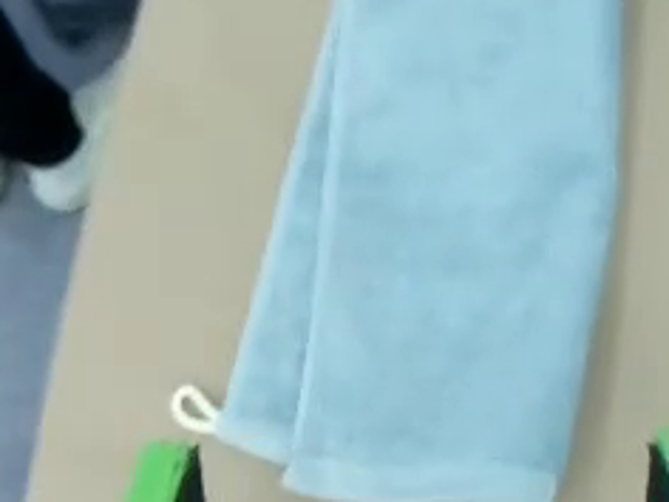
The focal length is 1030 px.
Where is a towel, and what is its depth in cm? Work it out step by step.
Position in the image: (426, 296)
Opposite edges: (294, 153), (613, 220)
Span in the image = sqrt((613 - 294)^2 + (220 - 153)^2) = 326 px
Real span ≈ 18.0 cm
Distance = focal length * real span / span in the image = 1030 * 18.0 / 326 = 56.9 cm
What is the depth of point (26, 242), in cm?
160.8
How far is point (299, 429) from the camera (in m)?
0.519
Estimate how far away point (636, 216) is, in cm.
52.9
